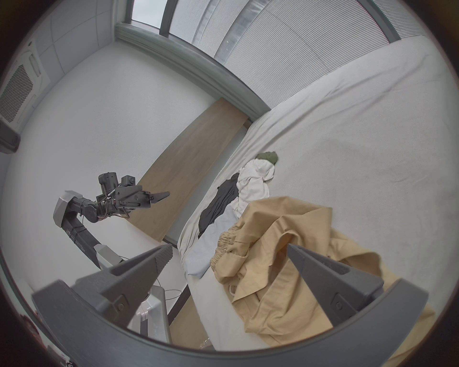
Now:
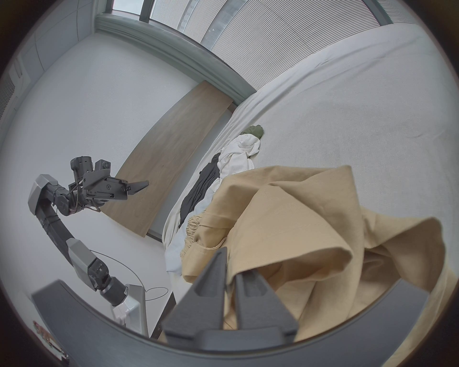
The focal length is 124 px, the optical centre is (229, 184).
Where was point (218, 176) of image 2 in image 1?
[237, 195]
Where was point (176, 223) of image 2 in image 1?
[193, 232]
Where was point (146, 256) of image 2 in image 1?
hidden
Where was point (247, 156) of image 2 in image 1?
[263, 181]
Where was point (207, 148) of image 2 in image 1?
[223, 163]
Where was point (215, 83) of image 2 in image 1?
[231, 101]
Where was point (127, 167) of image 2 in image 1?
[148, 177]
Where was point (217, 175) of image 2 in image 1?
[236, 194]
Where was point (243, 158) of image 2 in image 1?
[260, 183]
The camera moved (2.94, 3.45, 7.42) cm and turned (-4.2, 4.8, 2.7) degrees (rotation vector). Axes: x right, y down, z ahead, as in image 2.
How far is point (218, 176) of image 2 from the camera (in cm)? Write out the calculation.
Same point in image 1: (237, 195)
Lens distortion: small
Without the rotation = (237, 195) rotated by (4.2, -4.8, -2.7) degrees = (227, 186)
Parallax in y = 186 − 176 = 10 px
Pixels from centre = 186 − 184 = 2 px
Depth = (focal length × move down − pixels from centre × move ahead) / parallax = (124 × 3.45 − 2 × 7.42) / 10 = (427.8 − 14.84) / 10 = 412.96 / 10 = 41.3 cm
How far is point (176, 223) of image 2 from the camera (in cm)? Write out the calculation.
Same point in image 1: (193, 232)
Lens distortion: small
Without the rotation = (193, 232) rotated by (4.2, -4.8, -2.7) degrees = (185, 225)
Parallax in x = 185 − 176 = 9 px, too small to triangulate
Depth by eye ≈ 64.4 cm
